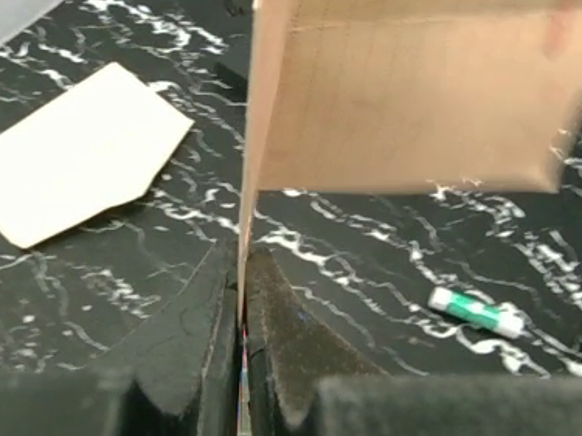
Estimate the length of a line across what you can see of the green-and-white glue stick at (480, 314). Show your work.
Actual size: about 8.8 cm
Edge pixels: (430, 296), (522, 330)
Size in the image = sqrt((522 - 430)^2 + (330 - 296)^2) = 98 px
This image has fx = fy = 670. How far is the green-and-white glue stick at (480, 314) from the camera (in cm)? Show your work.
Distance = focal length * actual size / size in the image = 670 * 8.8 / 98 = 60.2 cm
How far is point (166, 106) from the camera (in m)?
0.727
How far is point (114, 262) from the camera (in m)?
0.613
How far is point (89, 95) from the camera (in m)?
0.722
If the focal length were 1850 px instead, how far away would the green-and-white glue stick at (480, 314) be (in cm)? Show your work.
Distance = focal length * actual size / size in the image = 1850 * 8.8 / 98 = 166.1 cm
